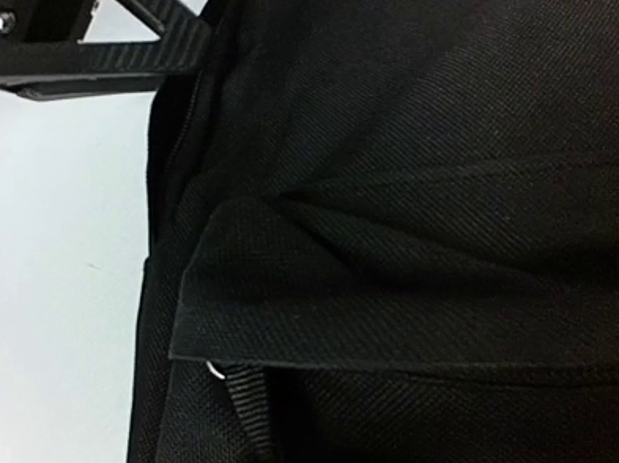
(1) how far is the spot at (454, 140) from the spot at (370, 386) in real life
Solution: approx. 6.3cm
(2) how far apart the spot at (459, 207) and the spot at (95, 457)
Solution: approx. 22.1cm
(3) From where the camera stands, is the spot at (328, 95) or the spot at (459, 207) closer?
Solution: the spot at (459, 207)
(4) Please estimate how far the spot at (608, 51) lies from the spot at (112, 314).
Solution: approx. 24.6cm
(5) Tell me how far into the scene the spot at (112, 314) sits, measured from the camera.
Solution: approx. 26.5cm
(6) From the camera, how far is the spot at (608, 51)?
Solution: approx. 11.5cm
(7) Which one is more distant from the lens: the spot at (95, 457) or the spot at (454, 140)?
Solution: the spot at (95, 457)
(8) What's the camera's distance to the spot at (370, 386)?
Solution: approx. 12.2cm
